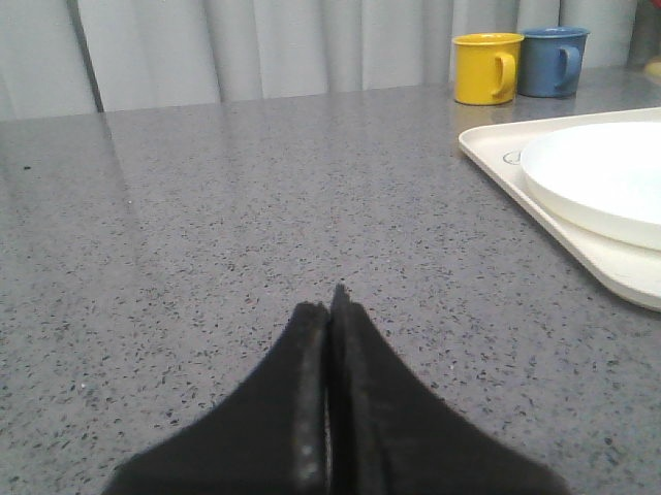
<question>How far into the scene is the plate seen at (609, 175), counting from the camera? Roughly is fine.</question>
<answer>Maybe 37 centimetres.</answer>
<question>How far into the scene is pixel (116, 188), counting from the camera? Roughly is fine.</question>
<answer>Maybe 42 centimetres.</answer>
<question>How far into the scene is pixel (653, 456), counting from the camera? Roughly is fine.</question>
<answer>Maybe 17 centimetres.</answer>
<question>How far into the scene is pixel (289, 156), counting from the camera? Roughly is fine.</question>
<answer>Maybe 47 centimetres.</answer>
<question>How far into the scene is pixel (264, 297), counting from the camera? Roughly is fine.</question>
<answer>Maybe 26 centimetres.</answer>
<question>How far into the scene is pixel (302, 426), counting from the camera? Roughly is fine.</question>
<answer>Maybe 7 centimetres.</answer>
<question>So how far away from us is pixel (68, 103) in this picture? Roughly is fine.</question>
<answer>That's 66 centimetres.</answer>
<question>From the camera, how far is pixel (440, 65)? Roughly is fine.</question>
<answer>Maybe 71 centimetres.</answer>
